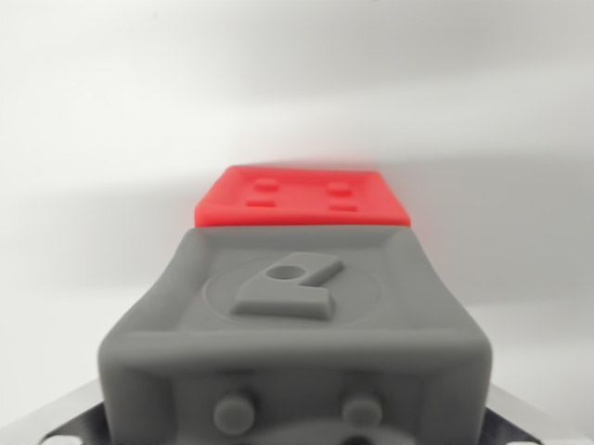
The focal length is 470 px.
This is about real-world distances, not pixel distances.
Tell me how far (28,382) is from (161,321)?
0.153 m

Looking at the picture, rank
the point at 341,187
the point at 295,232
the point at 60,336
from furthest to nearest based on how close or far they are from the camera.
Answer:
the point at 60,336, the point at 341,187, the point at 295,232

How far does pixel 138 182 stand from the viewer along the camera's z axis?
0.167 metres

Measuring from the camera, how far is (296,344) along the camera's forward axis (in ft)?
0.228

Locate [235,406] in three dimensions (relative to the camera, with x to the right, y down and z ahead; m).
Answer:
(-0.010, 0.027, 0.069)

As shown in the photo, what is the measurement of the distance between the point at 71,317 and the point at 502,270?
6.50 inches

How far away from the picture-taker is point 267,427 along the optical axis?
0.073 m

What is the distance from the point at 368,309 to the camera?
80 millimetres

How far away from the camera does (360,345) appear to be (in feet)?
0.229

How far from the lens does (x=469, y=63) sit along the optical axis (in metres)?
0.155

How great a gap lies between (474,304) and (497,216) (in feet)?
0.116

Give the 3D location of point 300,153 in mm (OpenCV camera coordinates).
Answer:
(-1, -25, 164)

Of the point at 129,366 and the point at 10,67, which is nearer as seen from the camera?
the point at 129,366

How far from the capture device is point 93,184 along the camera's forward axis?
0.550ft

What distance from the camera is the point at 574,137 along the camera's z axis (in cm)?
16.2

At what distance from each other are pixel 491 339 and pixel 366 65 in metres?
0.115

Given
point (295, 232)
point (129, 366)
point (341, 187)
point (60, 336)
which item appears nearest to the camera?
point (129, 366)

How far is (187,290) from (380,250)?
4.2 cm

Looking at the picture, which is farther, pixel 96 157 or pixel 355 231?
pixel 96 157

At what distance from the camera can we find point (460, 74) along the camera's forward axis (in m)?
0.156

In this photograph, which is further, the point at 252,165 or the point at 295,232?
the point at 252,165

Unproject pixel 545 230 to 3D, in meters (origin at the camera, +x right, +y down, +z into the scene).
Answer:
(0.087, 0.002, 0.172)

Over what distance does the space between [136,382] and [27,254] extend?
0.131m
